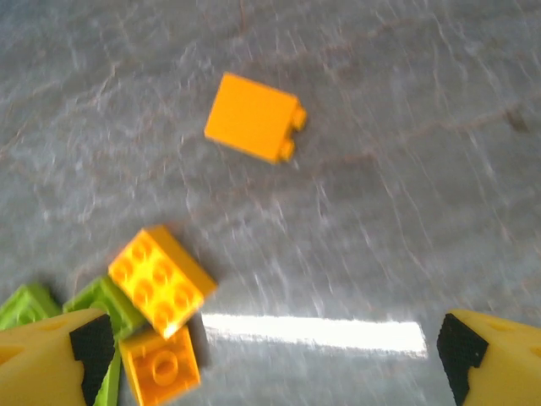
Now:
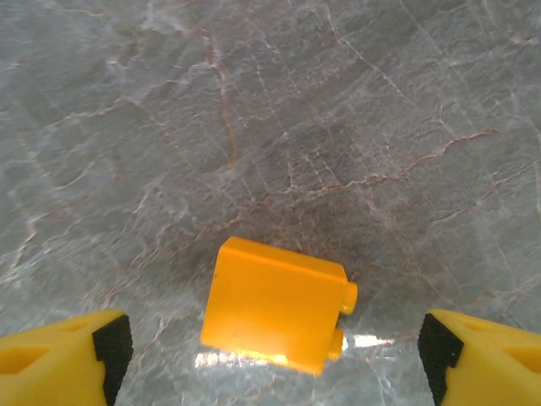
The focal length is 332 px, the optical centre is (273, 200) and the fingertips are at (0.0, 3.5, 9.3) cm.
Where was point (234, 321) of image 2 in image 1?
[226, 122]
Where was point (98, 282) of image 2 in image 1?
[147, 107]
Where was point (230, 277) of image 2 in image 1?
[227, 92]
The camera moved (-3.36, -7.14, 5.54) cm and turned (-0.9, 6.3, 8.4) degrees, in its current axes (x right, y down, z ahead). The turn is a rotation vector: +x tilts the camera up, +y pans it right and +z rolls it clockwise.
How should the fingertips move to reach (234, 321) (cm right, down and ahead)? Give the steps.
In image 1: (226, 122)
Lens distortion: small
Corrected for the turn = (226, 122) rotated by (0.9, -6.3, -8.4) degrees = (176, 125)
Disparity in y = 125 - 321 = -196 px
Pixels from centre = 125 - 200 = -75 px
Depth = (focal length * move down - pixels from centre * move ahead) / disparity = (332 * (-7.14) - (-75) * 5.54) / (-196) = (-2370.48 - (-415.5)) / (-196) = -1954.98 / (-196) = 10.0 cm
Right of the camera = (x - centre x) * depth / focal length = (234 - 273) * 10.0 / 332 = -1.2 cm
Down from the camera = (y - centre y) * depth / focal length = (321 - 200) * 10.0 / 332 = 3.6 cm
Offset = (right, down, depth) - fingertips = (-1.2, 3.6, 10.0) - (0.0, 3.5, 9.3) = (-1.2, 0.1, 0.7) cm
If I closed now, would that point be between the fingertips? yes
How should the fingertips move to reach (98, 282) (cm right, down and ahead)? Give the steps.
In image 1: (147, 107)
Lens distortion: small
Corrected for the turn = (147, 107) rotated by (0.9, -6.3, -8.4) degrees = (89, 120)
Disparity in y = 120 - 282 = -162 px
Pixels from centre = 120 - 200 = -80 px
Depth = (focal length * move down - pixels from centre * move ahead) / disparity = (332 * (-7.14) - (-80) * 5.54) / (-162) = (-2370.48 - (-443.2)) / (-162) = -1927.28 / (-162) = 11.9 cm
Right of the camera = (x - centre x) * depth / focal length = (98 - 273) * 11.9 / 332 = -6.3 cm
Down from the camera = (y - centre y) * depth / focal length = (282 - 200) * 11.9 / 332 = 2.9 cm
Offset = (right, down, depth) - fingertips = (-6.3, 2.9, 11.9) - (0.0, 3.5, 9.3) = (-6.3, -0.6, 2.6) cm
If I closed now, would that point be between the fingertips? no
